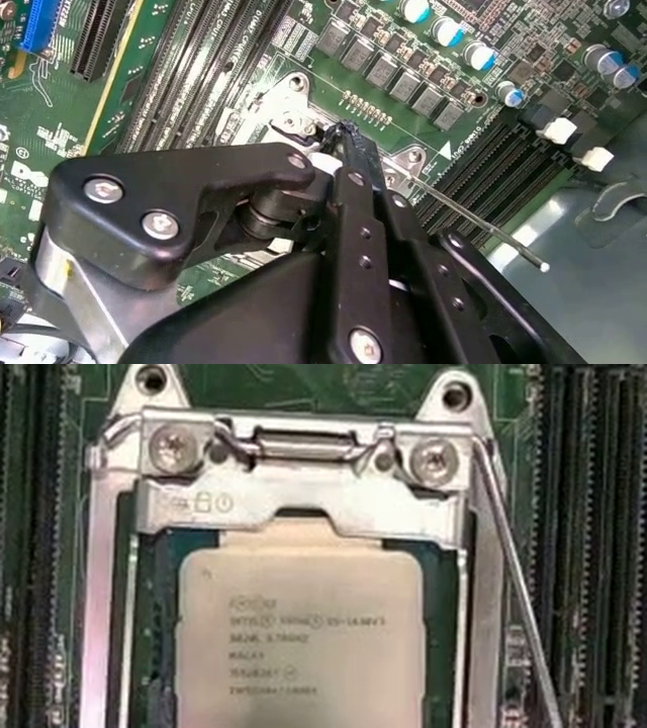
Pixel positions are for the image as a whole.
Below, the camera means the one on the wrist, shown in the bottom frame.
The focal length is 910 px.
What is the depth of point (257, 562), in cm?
15.9
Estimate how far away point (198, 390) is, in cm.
16.8
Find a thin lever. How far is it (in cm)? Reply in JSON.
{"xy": [543, 683], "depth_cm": 16.6}
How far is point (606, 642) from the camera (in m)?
0.165
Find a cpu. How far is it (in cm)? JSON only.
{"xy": [298, 653], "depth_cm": 15.9}
